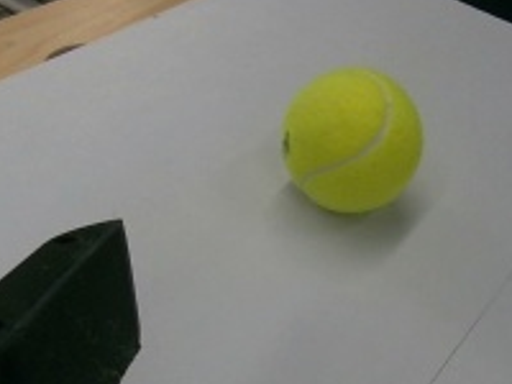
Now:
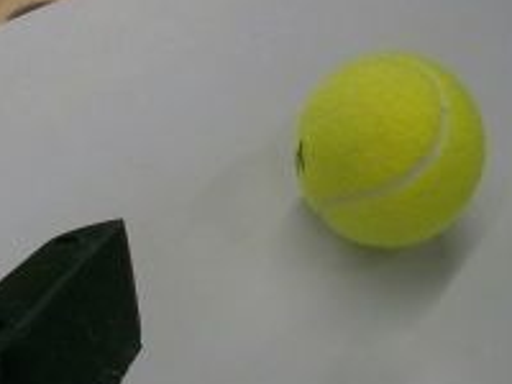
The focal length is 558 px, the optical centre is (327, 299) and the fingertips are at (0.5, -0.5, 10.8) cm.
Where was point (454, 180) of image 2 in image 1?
[399, 154]
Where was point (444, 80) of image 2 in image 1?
[388, 84]
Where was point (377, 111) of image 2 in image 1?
[340, 105]
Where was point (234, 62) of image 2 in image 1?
[231, 87]
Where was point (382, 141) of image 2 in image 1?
[344, 126]
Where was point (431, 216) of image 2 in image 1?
[385, 184]
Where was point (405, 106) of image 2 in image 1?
[360, 101]
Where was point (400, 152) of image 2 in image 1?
[358, 133]
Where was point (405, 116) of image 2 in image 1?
[360, 108]
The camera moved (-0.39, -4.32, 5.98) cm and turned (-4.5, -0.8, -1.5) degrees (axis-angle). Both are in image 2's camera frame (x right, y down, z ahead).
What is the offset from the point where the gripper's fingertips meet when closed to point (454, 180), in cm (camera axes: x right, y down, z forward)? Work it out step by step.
Same point in image 1: (399, 154)
Lens distortion: small
With the camera's turn undone = (399, 154) rotated by (4.5, 0.8, 1.5) degrees = (413, 108)
Disparity in y = 108 - 180 = -72 px
Pixels from centre = 108 - 299 = -191 px
Depth = (focal length · move down - pixels from centre · move ahead) / disparity = (558 · (-4.32) - (-191) · 5.98) / (-72) = (-2410.56 - (-1142.18)) / (-72) = -1268.38 / (-72) = 17.6 cm
Right of the camera = (x - centre x) · depth / focal length = (454 - 327) · 17.6 / 558 = 4.0 cm
Down from the camera = (y - centre y) · depth / focal length = (180 - 299) · 17.6 / 558 = -3.8 cm
From the fingertips = (right, down, depth) - fingertips = (4.0, -3.8, 17.6) - (0.5, -0.5, 10.8) = (3.5, -3.3, 6.8) cm
Between the fingers? no
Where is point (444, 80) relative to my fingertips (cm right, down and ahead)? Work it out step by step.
Same point in image 1: (388, 84)
Lens distortion: small
With the camera's turn undone = (388, 84) rotated by (4.5, 0.8, 1.5) degrees = (405, 33)
Disparity in y = 33 - 80 = -47 px
Pixels from centre = 33 - 299 = -266 px
Depth = (focal length · move down - pixels from centre · move ahead) / disparity = (558 · (-4.32) - (-266) · 5.98) / (-47) = (-2410.56 - (-1590.68)) / (-47) = -819.88 / (-47) = 17.4 cm
Right of the camera = (x - centre x) · depth / focal length = (444 - 327) · 17.4 / 558 = 3.6 cm
Down from the camera = (y - centre y) · depth / focal length = (80 - 299) · 17.4 / 558 = -6.8 cm
From the fingertips = (right, down, depth) - fingertips = (3.6, -6.8, 17.4) - (0.5, -0.5, 10.8) = (3.1, -6.3, 6.6) cm
Between the fingers? no
